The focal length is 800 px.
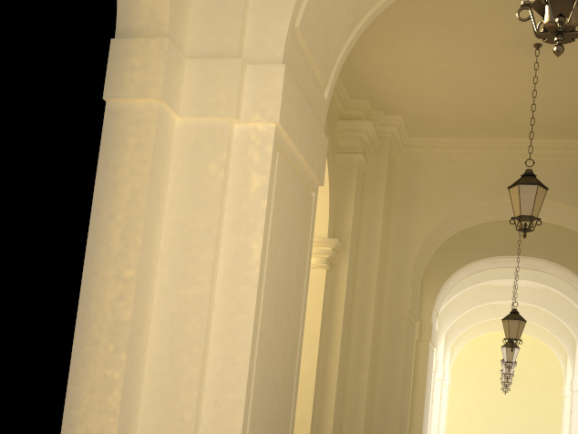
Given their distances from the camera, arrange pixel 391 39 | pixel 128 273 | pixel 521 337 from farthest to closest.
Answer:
pixel 521 337 → pixel 391 39 → pixel 128 273

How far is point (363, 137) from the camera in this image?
12.7 meters

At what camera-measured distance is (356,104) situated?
12.9 m

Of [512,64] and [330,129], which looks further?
[330,129]

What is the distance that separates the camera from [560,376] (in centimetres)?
3757

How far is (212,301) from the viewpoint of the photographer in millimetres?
5445

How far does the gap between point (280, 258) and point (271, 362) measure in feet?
2.53

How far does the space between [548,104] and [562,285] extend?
11468mm

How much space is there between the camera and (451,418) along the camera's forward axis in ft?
126

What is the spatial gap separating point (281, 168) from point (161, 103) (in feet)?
3.15

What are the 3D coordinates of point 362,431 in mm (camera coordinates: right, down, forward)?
(1160, 3379, 12288)

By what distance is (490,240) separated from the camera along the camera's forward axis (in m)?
18.1

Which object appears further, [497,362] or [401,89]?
[497,362]

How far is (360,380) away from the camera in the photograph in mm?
12517

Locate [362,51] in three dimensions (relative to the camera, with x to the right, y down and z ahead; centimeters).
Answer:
(101, -224, 1128)

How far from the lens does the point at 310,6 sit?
244 inches

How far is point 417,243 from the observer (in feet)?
45.6

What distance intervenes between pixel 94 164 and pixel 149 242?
0.65 metres

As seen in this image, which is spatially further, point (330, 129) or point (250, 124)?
point (330, 129)

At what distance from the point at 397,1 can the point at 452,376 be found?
31490 millimetres

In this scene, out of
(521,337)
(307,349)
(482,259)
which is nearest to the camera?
(307,349)

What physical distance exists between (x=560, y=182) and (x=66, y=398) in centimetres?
1050

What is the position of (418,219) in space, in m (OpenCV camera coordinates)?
(2.27, 0.05, 14.01)
